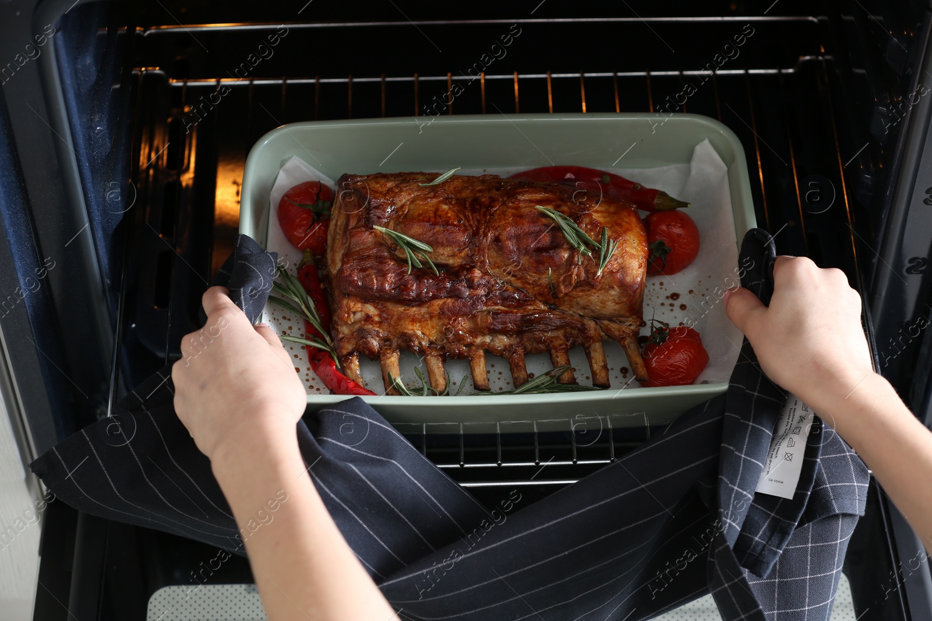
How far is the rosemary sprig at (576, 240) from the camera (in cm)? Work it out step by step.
Edge pixels: (535, 207), (612, 254)
Physical size: about 5.2 cm
Size in the image = sqrt((612 - 535)^2 + (254 - 207)^2) = 90 px
Focal length: about 1250 px
Distance = focal length * physical size / size in the image = 1250 * 5.2 / 90 = 72.2 cm
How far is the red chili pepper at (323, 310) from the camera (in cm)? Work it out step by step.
Edge pixels: (305, 251), (369, 395)
Physical size: about 9.5 cm
Size in the image = sqrt((369 - 305)^2 + (395 - 251)^2) = 158 px
Distance = focal length * physical size / size in the image = 1250 * 9.5 / 158 = 75.2 cm
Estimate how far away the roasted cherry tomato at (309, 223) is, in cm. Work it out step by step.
Edge pixels: (314, 181), (314, 255)
Physical size: about 4.6 cm
Size in the image = 255 - 181 = 74 px
Distance = focal length * physical size / size in the image = 1250 * 4.6 / 74 = 77.7 cm
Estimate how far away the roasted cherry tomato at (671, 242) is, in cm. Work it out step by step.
Edge pixels: (671, 210), (671, 274)
Physical size: about 4.0 cm
Size in the image = 274 - 210 = 64 px
Distance = focal length * physical size / size in the image = 1250 * 4.0 / 64 = 78.1 cm
